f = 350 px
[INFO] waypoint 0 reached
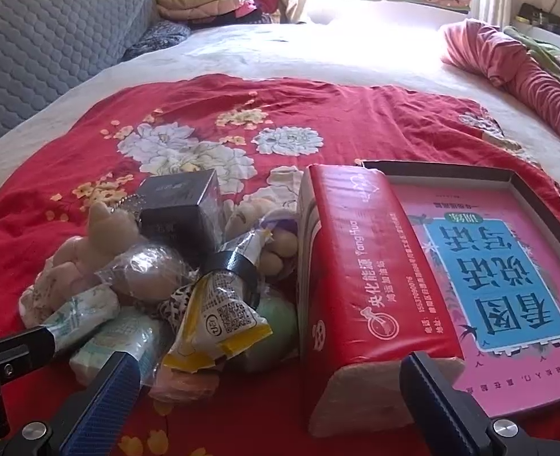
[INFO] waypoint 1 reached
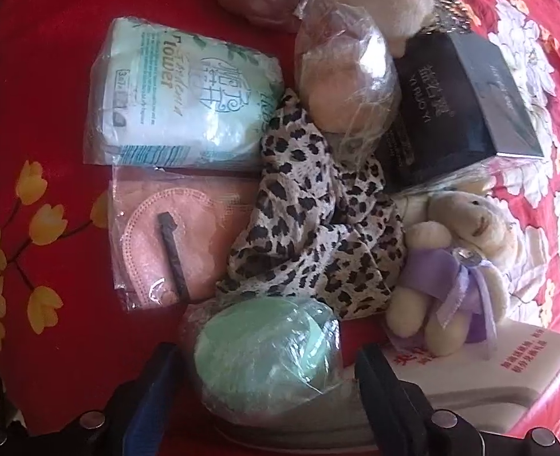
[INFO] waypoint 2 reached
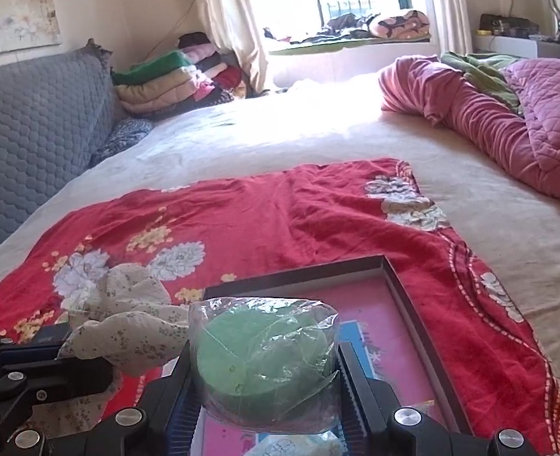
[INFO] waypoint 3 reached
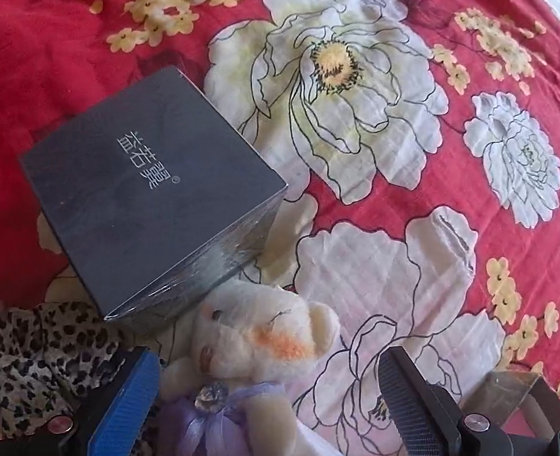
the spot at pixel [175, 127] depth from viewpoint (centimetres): 11.9
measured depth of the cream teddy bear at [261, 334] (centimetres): 12.0
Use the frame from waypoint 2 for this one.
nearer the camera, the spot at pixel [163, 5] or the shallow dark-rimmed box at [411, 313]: shallow dark-rimmed box at [411, 313]
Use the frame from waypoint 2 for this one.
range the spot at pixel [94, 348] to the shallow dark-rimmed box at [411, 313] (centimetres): 30.0
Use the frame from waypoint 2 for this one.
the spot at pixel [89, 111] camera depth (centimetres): 150.5
